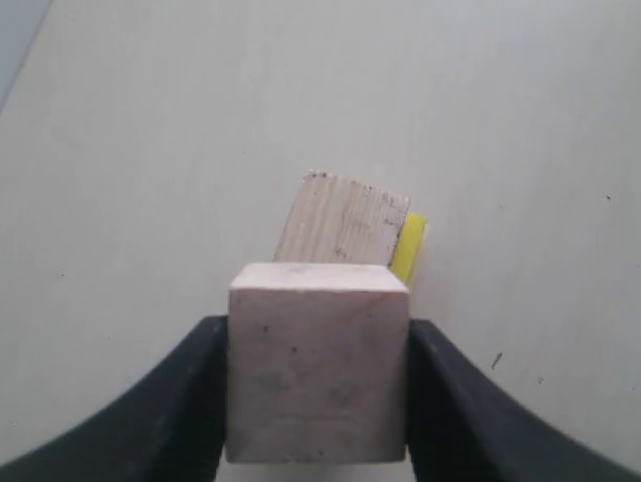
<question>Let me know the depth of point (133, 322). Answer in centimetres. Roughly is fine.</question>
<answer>43cm</answer>
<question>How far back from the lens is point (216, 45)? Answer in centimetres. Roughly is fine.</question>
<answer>47cm</answer>
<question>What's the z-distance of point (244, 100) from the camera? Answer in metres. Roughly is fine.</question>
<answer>0.45m</answer>
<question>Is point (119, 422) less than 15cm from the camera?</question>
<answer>yes</answer>
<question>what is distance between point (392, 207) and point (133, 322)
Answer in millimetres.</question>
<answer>285mm</answer>
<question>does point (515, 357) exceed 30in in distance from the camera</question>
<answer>no</answer>
